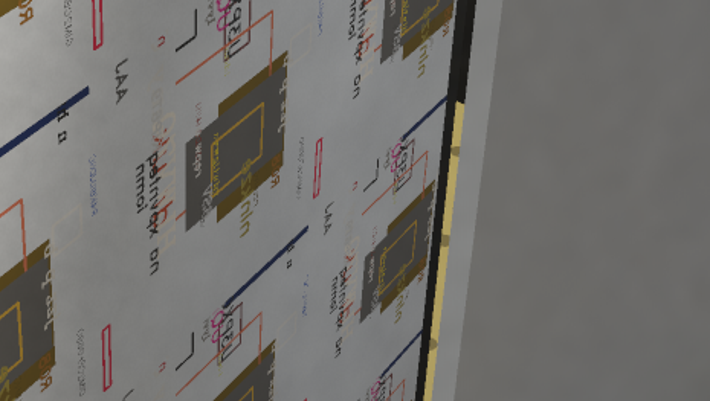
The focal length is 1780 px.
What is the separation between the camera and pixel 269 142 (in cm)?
48.0

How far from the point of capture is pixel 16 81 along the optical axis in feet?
1.20

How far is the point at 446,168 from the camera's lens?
609 mm

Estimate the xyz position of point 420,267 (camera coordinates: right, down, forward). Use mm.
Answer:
(23, 23, 619)

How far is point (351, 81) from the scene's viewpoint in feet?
1.69

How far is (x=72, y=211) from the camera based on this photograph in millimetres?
404

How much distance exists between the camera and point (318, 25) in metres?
0.48

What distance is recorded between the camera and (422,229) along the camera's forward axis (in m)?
0.61

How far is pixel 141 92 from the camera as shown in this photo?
16.21 inches

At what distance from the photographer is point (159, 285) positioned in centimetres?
45.3
